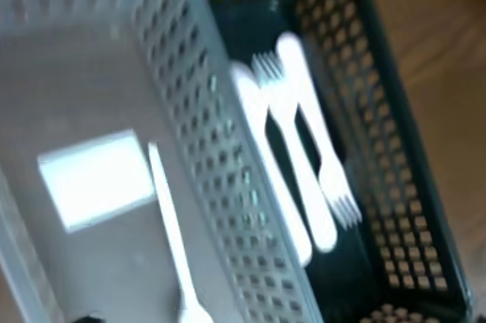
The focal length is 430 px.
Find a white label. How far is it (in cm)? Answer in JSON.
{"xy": [95, 177], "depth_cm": 26.9}
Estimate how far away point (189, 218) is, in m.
0.294
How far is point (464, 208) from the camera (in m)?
0.439
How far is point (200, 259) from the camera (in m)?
0.294
